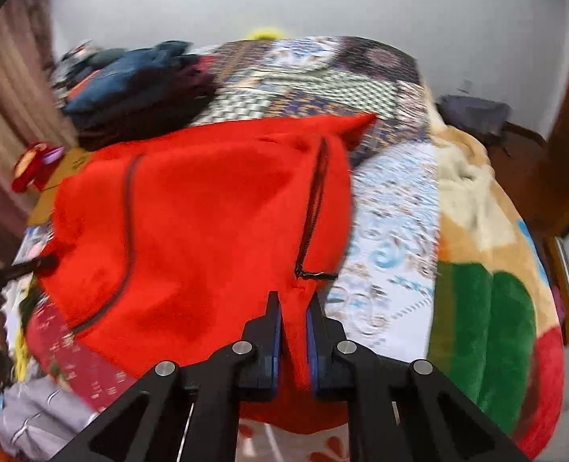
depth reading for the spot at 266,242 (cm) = 14.5
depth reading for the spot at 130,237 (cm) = 17.6
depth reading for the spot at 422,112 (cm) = 40.8
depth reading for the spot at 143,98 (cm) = 32.3
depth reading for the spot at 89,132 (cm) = 34.1
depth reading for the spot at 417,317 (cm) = 11.5
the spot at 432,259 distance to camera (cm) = 14.1
